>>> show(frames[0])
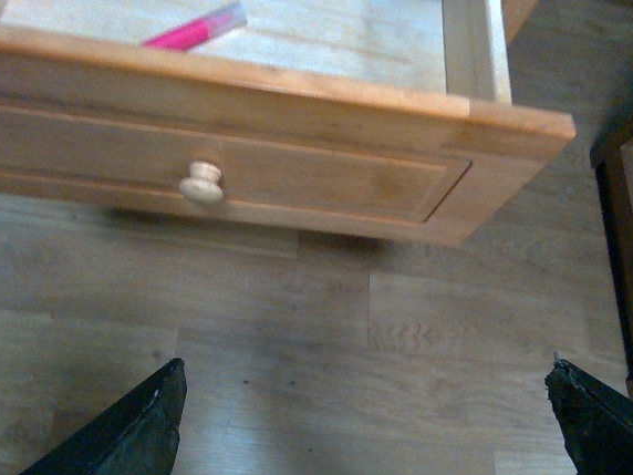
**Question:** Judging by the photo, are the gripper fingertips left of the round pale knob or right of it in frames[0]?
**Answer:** right

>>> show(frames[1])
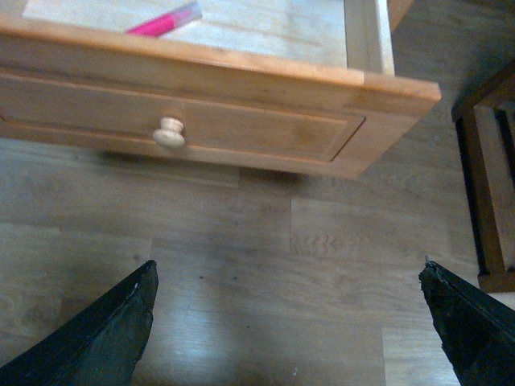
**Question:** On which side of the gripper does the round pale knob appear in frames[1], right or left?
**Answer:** left

